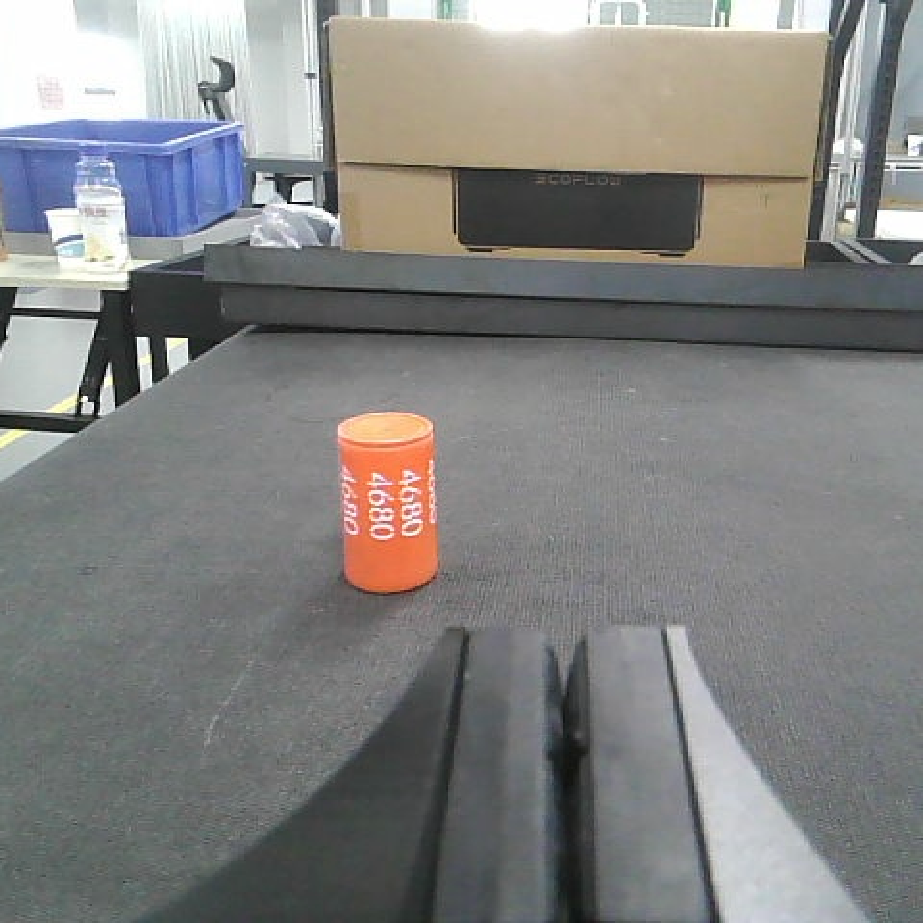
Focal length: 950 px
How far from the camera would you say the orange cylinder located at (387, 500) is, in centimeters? 43.8 cm.
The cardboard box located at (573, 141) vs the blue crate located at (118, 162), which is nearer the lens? The cardboard box.
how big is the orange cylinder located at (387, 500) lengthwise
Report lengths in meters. 0.087 m.
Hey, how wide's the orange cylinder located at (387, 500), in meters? 0.044 m.
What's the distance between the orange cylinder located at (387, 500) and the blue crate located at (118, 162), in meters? 1.246 m.
